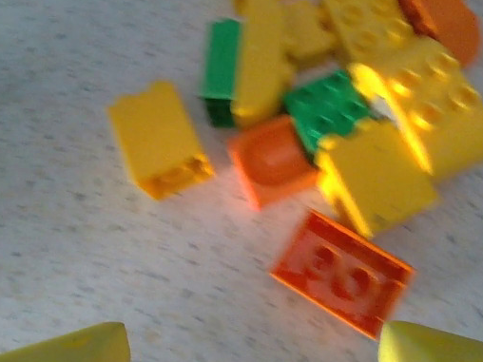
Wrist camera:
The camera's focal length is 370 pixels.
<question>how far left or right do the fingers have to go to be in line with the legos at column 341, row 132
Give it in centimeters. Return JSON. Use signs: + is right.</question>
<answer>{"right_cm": 3.9}</answer>
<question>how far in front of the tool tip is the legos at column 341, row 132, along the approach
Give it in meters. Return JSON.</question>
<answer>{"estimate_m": 0.089}</answer>
